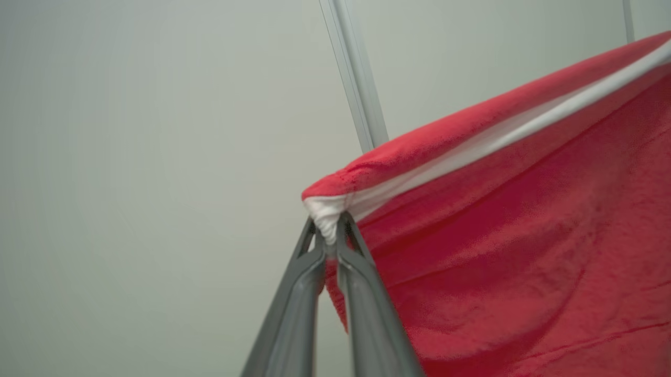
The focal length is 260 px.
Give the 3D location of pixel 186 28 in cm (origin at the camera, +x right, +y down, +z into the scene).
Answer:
(-23.8, -27.7, 40.4)

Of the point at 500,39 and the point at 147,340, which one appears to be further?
the point at 500,39

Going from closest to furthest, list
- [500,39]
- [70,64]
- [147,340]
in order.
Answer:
[70,64]
[147,340]
[500,39]

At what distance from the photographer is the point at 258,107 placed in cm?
46.1

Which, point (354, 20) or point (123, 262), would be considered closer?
point (123, 262)

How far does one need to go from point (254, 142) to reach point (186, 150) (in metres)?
0.11

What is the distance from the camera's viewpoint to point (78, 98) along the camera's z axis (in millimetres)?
349

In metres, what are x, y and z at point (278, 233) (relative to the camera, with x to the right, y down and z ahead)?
(-0.107, 0.063, 0.485)

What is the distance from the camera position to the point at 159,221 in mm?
403

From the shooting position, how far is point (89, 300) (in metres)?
0.38

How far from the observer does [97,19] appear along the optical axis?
13.54 inches

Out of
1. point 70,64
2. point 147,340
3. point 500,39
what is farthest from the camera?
point 500,39

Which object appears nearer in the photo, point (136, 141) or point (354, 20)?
point (136, 141)

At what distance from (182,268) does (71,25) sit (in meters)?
0.39

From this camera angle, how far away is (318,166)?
0.51m

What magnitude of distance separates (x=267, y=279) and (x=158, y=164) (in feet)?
0.87

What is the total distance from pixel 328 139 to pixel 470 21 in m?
0.35

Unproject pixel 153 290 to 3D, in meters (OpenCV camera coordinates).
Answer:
(-0.292, 0.146, 0.407)

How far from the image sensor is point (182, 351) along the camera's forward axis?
0.42m

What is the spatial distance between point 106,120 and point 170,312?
313mm

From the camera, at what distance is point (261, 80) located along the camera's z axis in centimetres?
46.1

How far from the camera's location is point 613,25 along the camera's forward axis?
0.49 metres

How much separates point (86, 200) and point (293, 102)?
36.0 cm
